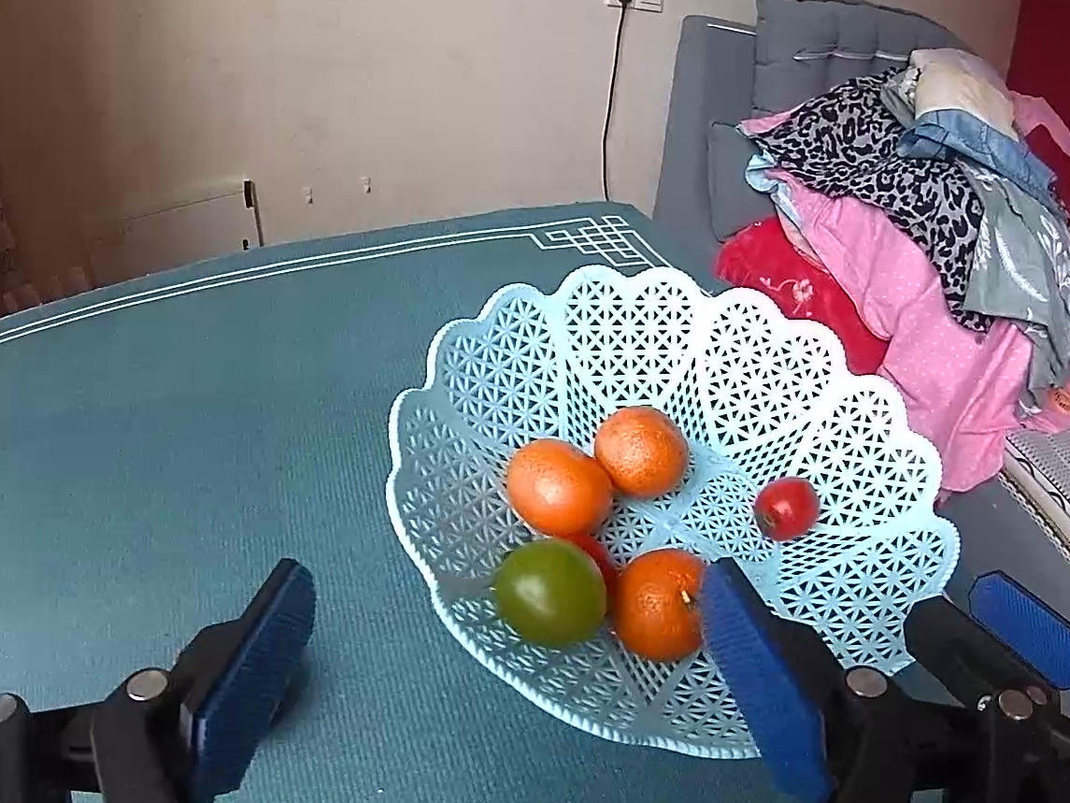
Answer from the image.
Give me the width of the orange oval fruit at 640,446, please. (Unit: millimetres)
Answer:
34 mm
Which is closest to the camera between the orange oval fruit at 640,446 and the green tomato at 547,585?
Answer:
the green tomato
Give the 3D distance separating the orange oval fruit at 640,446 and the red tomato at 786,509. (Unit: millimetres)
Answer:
69 mm
